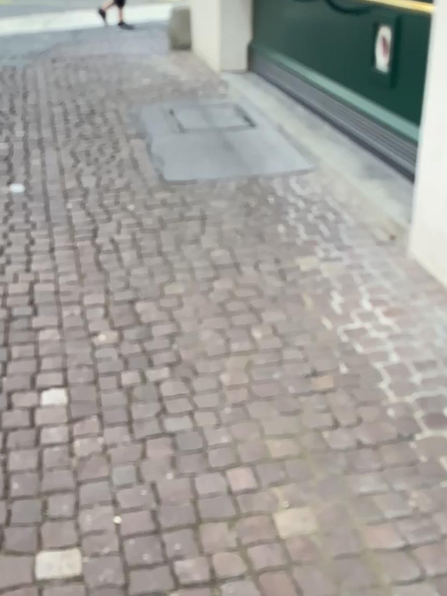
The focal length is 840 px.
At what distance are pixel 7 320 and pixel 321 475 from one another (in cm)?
151

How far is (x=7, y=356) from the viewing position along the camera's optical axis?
3.03 m

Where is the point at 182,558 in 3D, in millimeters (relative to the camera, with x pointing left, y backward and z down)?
(104, -2102, 653)

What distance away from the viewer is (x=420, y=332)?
10.1 feet

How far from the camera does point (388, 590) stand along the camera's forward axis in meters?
1.98

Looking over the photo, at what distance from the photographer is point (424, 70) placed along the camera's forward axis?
4122mm

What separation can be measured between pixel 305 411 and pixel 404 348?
536 mm

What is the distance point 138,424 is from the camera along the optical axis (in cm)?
264

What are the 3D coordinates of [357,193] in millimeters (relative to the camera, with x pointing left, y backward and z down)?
(-696, -4424, -547)

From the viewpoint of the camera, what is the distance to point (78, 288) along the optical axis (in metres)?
3.55

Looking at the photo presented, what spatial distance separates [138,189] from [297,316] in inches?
68.7

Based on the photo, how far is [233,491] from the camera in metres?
2.33

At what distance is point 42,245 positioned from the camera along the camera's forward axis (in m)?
4.00

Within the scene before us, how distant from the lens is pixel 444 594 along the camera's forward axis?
1.96 meters

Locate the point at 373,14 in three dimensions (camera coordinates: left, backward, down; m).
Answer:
(-0.84, -4.80, -1.61)
